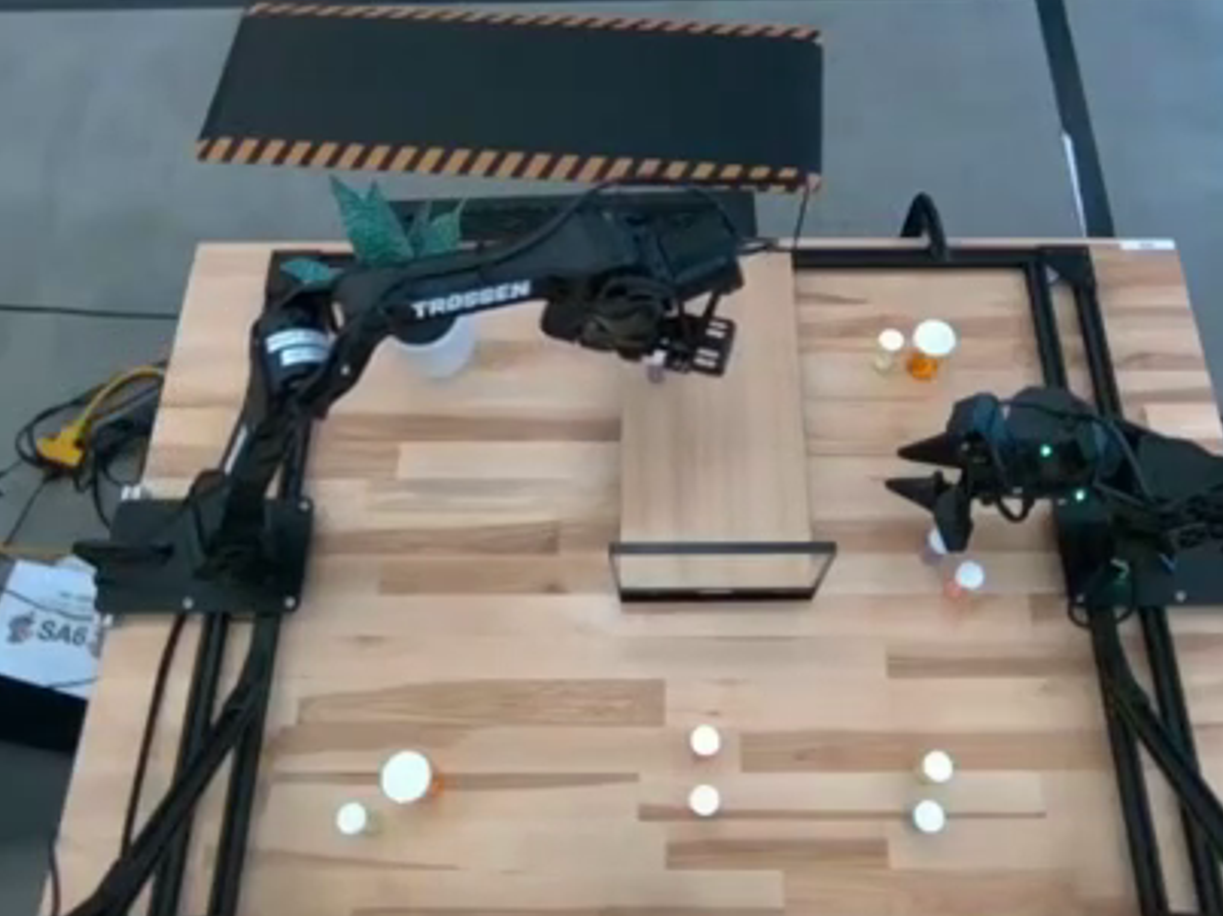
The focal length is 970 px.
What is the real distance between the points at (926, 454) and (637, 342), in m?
0.362
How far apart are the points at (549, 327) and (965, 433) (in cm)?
40.9
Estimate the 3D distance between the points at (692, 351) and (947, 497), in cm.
27.9
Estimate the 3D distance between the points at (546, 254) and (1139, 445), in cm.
55.5
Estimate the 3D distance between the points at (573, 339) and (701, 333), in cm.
12.5
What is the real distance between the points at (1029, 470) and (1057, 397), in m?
0.092
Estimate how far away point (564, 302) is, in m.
0.766
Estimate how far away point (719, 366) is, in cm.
90.9
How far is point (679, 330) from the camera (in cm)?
93.9
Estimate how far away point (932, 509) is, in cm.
91.7
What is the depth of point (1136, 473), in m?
0.860
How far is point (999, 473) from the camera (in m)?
0.937
